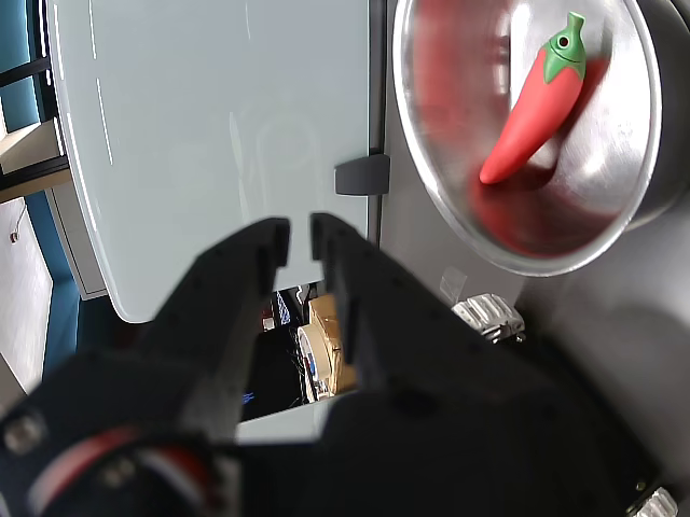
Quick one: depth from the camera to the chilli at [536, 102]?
approximately 266 millimeters

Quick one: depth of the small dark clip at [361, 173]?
approximately 569 millimeters

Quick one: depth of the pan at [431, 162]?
approximately 316 millimeters

